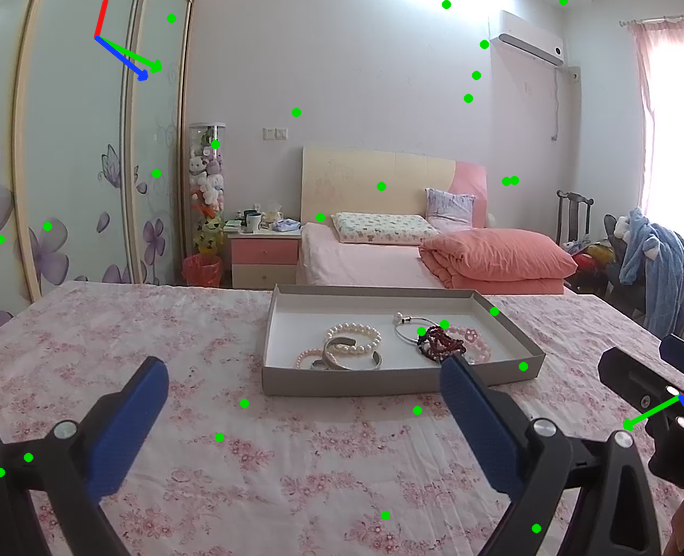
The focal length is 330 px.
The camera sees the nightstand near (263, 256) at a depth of 2.07 m.
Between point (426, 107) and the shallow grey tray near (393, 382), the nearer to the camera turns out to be the shallow grey tray near (393, 382).
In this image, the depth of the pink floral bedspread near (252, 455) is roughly 0.23 m.
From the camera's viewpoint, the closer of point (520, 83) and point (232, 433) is point (232, 433).
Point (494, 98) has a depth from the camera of 2.30 m.
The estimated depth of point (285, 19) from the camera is 1.85 m.
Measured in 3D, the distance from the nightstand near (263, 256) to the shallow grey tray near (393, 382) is 1.86 m.
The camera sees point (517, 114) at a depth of 2.38 m.
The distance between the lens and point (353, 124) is 2.22 m.
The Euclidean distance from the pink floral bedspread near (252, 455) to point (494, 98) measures 2.99 m.
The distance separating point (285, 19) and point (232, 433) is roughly 2.60 m.
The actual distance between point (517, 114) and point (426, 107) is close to 0.93 m.
